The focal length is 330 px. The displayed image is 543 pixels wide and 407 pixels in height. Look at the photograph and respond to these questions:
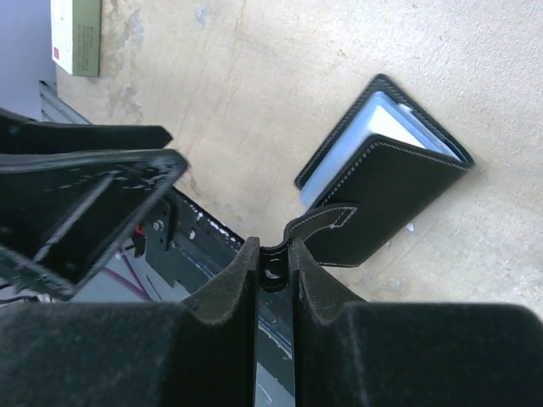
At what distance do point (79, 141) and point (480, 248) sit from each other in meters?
0.254

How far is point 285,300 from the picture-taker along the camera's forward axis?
306mm

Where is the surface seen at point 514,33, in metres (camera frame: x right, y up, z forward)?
(0.118, 0.087, 0.163)

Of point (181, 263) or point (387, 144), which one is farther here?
point (181, 263)

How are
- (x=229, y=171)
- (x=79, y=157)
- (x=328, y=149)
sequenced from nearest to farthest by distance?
(x=79, y=157)
(x=328, y=149)
(x=229, y=171)

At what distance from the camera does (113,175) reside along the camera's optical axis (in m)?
0.153

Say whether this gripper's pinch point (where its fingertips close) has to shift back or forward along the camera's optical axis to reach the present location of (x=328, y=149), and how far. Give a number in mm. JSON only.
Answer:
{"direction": "forward", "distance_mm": 81}

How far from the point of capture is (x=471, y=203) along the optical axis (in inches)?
7.61

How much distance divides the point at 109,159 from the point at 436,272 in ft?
0.662

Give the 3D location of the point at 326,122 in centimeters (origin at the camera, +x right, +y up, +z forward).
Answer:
(3.6, 6.2, 24.1)

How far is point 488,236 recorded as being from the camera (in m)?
0.192

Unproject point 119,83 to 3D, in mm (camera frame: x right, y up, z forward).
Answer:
(-196, 155, 410)

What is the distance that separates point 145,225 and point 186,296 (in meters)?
0.105

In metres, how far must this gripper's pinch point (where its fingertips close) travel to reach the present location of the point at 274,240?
0.154

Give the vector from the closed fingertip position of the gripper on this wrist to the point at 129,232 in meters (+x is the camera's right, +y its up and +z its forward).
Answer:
(-0.071, 0.004, 0.012)

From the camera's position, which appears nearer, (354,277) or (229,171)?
(354,277)

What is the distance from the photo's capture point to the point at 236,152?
307 mm

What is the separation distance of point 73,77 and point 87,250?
1.471 ft

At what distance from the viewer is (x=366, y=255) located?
226mm

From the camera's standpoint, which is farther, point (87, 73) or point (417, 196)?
point (87, 73)

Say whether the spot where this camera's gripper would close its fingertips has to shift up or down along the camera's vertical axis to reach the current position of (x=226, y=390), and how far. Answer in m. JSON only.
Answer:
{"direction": "down", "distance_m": 0.019}

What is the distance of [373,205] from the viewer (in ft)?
0.596

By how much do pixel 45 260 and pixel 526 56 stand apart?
0.802 feet

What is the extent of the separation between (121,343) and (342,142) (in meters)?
0.204

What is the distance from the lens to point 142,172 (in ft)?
0.520

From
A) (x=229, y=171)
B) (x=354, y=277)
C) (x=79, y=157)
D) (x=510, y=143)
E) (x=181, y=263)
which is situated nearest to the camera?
(x=79, y=157)

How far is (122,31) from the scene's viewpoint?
37.9 centimetres
